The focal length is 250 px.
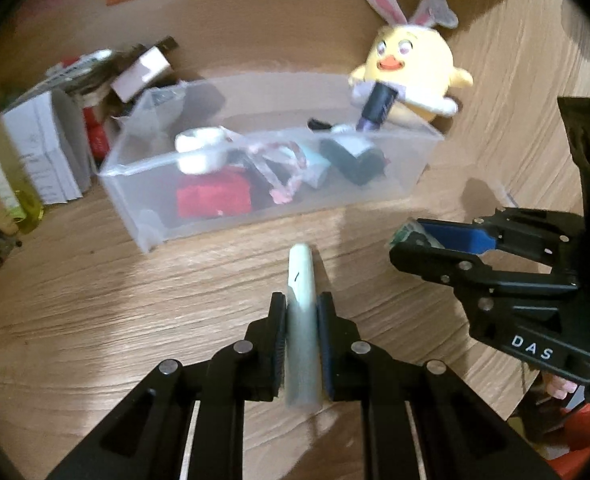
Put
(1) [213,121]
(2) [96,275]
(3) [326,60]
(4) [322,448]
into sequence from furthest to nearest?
1. (3) [326,60]
2. (1) [213,121]
3. (2) [96,275]
4. (4) [322,448]

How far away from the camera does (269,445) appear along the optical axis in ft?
0.32

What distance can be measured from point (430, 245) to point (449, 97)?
0.36 meters

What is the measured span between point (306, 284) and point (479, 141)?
38.3 centimetres

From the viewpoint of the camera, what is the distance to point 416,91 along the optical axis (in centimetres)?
25.3

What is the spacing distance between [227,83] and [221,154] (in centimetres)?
15.6

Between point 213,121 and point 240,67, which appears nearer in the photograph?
point 213,121

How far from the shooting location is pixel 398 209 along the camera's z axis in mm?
218

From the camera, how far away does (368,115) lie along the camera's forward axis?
0.721 ft

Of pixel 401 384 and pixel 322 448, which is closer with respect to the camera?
pixel 401 384

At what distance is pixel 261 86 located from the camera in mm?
238

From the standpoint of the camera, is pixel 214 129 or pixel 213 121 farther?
pixel 213 121

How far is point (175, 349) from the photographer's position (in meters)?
0.13

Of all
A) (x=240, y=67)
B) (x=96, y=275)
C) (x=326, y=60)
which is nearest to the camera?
(x=96, y=275)

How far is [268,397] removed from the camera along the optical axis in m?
0.07

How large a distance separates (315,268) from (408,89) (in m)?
0.27

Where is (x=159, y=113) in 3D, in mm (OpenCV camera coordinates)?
(-153, -141, 218)

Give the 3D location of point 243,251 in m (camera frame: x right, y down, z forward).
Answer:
(-0.037, 0.009, 0.176)

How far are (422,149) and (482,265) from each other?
12.5 centimetres

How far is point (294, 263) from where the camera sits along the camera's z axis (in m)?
0.15

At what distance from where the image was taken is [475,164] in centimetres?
30.7

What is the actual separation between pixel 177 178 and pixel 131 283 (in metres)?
0.09

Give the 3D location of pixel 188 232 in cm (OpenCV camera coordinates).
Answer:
(-8.1, -0.5, 17.5)
